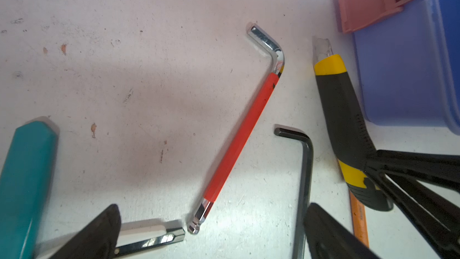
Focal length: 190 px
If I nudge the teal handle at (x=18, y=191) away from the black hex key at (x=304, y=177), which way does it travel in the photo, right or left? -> left
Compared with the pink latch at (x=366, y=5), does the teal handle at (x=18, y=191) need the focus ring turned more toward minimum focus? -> yes
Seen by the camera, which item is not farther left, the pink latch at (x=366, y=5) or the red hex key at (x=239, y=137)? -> the pink latch
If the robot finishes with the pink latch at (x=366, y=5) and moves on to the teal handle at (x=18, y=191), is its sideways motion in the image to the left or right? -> left
